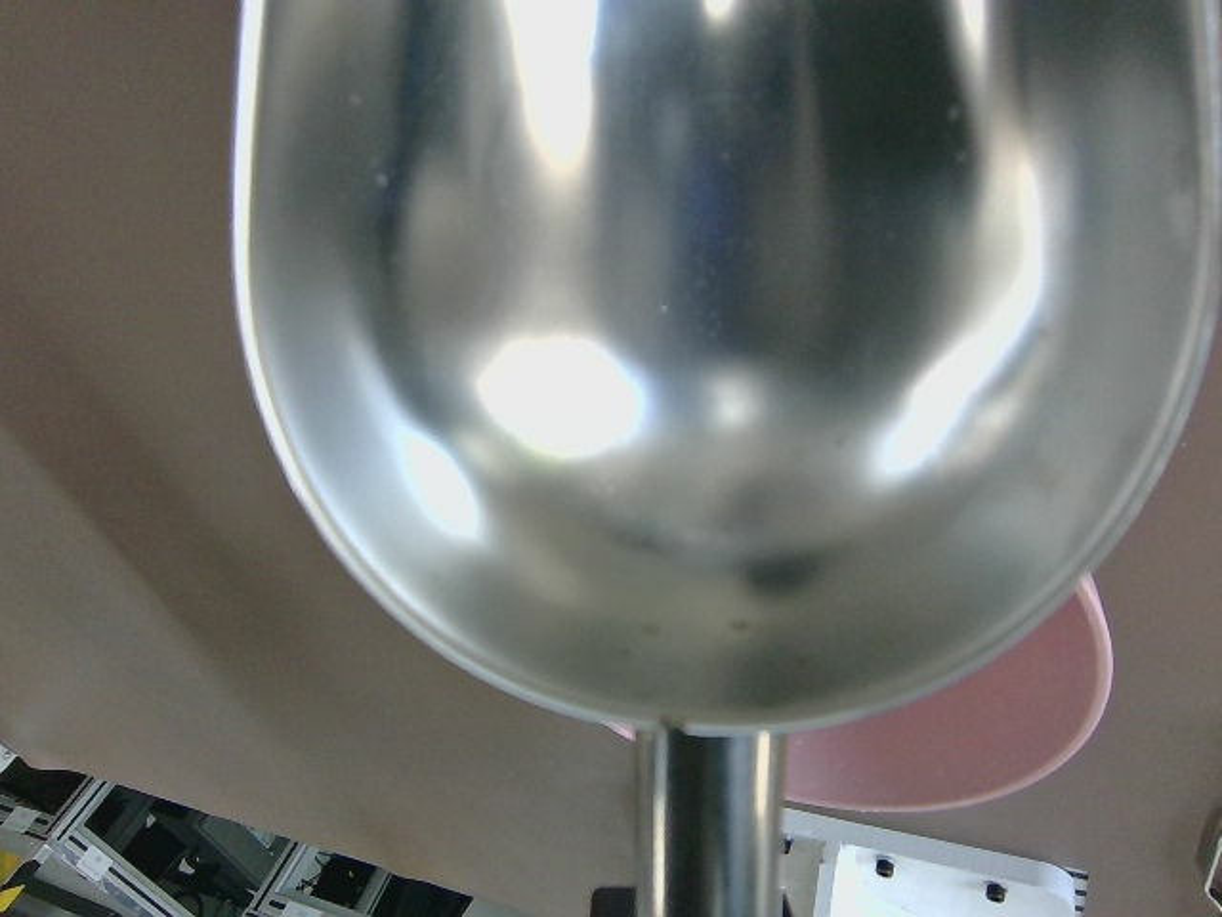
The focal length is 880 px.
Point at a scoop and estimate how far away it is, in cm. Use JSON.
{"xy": [722, 358], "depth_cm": 11.6}
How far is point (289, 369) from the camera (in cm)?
10.8
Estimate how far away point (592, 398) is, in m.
0.12
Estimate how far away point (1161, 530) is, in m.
0.31
